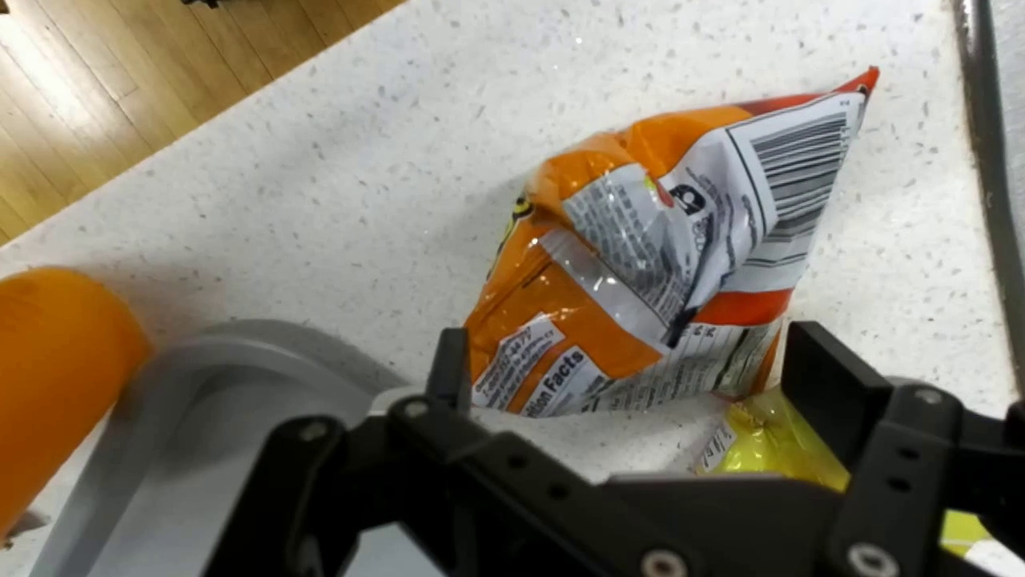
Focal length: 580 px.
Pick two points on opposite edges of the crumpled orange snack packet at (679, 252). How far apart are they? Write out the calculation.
Actual span ~ 9.0 cm
Edges: (649, 118), (711, 392)
Span in the image = sqrt((711 - 649)**2 + (392 - 118)**2) = 281 px
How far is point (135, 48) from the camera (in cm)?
104.9
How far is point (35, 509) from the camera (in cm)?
28.1
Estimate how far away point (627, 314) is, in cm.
15.7
